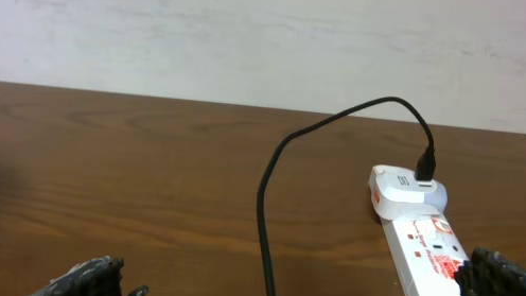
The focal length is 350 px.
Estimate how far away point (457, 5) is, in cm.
53.0
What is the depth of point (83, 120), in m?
0.518
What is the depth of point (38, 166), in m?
0.411
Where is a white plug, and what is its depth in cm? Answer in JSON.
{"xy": [407, 199], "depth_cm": 33.9}
